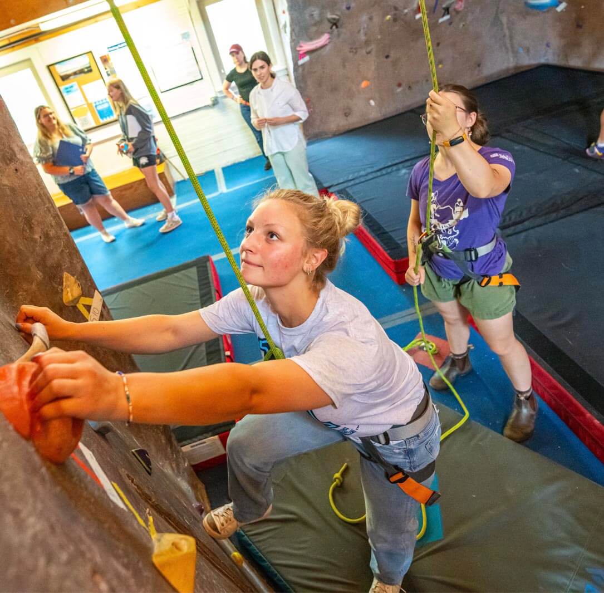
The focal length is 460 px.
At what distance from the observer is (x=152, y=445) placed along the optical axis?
6.27 ft

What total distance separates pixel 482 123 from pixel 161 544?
2.08 m

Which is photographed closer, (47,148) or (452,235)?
(452,235)

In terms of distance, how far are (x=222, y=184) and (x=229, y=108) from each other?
1.52 m

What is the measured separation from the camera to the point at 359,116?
804 cm

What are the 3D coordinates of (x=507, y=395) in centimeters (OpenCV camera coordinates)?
(119, 57, 262)

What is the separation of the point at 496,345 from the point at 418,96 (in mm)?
7255

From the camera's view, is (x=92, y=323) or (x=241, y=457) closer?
(x=92, y=323)

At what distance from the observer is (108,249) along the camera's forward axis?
6.41m

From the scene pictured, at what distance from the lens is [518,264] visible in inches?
136

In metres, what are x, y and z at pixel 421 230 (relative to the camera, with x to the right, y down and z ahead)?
(0.62, -0.34, 2.37)

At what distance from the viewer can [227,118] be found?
7965mm

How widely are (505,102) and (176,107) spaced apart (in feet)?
17.3

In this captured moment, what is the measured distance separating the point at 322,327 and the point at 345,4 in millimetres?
7364

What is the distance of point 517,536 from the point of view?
1.87 m

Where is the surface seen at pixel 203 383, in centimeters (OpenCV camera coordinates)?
(-18, 16, 83)

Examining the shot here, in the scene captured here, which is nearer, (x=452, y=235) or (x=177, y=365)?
(x=452, y=235)

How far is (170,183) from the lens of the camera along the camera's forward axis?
766 cm

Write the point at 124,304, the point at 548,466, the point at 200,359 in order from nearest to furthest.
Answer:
the point at 548,466 < the point at 200,359 < the point at 124,304

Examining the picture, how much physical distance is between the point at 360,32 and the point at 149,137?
4067mm

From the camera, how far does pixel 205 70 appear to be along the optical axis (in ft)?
24.8

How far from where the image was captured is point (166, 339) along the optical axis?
148cm

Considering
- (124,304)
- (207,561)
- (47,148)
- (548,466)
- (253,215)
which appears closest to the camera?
(207,561)
